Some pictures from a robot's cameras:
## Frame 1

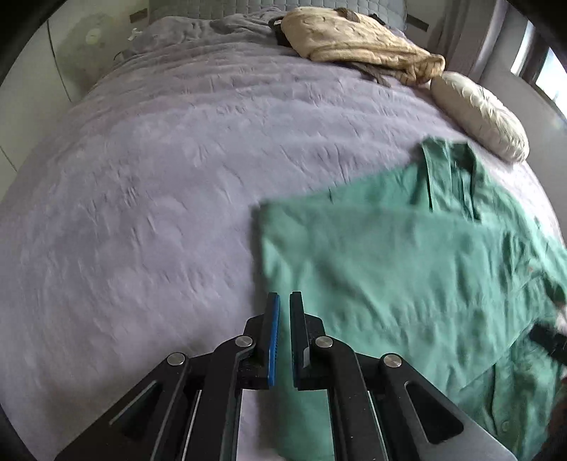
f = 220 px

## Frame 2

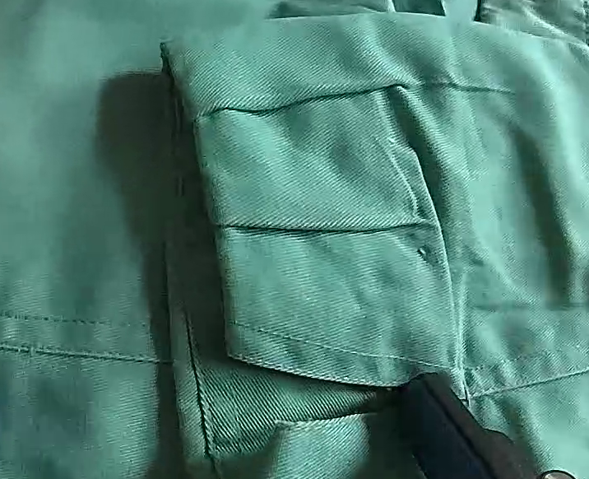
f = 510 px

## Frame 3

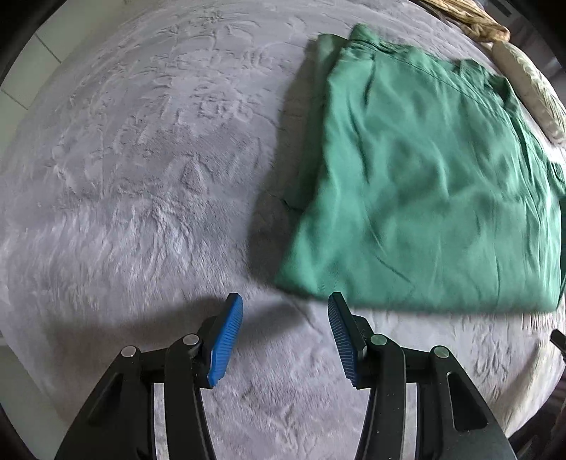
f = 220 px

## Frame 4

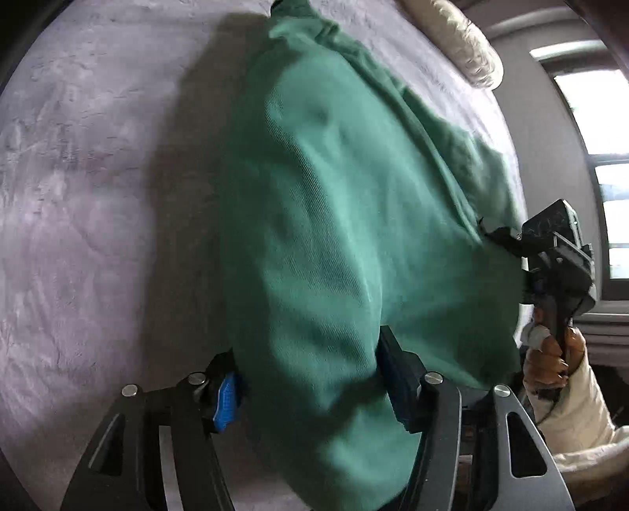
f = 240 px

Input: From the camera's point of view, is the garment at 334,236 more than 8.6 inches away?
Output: nope
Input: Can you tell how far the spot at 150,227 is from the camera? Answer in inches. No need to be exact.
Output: 4 inches
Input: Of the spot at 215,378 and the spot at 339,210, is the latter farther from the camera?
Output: yep
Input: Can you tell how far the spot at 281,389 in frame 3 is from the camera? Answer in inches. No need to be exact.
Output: 6 inches
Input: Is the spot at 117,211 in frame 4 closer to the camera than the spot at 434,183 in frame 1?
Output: yep
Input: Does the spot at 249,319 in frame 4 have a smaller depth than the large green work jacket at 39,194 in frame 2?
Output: yep
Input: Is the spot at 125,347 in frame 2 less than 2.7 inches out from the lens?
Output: nope
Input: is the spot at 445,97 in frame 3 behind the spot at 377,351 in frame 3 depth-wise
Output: yep
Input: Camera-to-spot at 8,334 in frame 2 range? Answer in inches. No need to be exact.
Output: 4 inches
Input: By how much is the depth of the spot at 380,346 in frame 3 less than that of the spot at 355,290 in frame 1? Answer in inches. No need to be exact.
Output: 3 inches
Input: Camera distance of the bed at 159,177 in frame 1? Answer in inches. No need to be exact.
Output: 8 inches
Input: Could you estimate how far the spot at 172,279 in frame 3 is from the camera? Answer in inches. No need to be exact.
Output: 6 inches
